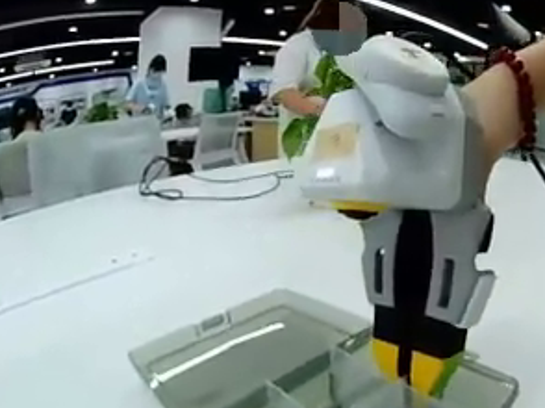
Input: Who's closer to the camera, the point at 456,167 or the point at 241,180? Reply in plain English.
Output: The point at 456,167, I think.
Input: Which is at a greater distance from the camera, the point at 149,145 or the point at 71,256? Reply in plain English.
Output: Farther: the point at 149,145
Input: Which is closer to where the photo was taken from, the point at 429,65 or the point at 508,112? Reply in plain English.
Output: Going with the point at 429,65.
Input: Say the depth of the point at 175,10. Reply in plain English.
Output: I'd say 207.6 in.
